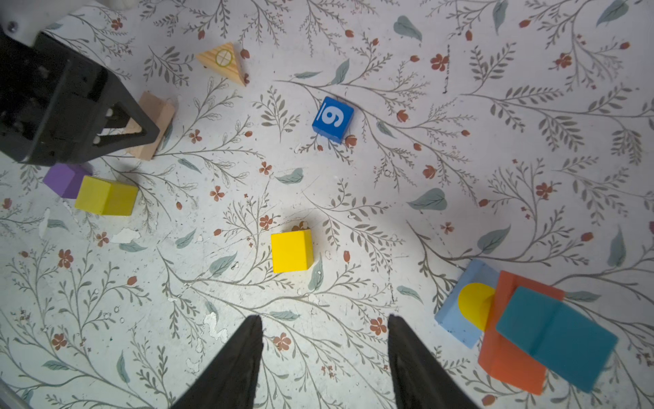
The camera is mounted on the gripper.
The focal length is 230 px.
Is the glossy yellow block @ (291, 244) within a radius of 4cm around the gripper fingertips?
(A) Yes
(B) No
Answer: (B) No
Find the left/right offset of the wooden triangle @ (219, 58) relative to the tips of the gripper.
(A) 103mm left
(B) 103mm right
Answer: (A) 103mm left
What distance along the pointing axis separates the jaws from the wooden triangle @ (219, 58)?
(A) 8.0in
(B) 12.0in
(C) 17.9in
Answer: (A) 8.0in
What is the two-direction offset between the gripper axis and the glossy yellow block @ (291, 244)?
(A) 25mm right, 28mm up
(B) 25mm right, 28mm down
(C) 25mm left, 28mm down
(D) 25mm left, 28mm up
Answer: (C) 25mm left, 28mm down
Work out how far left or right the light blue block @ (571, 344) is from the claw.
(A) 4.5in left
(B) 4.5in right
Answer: (B) 4.5in right
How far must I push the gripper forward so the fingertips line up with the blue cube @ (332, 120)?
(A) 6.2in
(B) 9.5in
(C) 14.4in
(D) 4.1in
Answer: (A) 6.2in
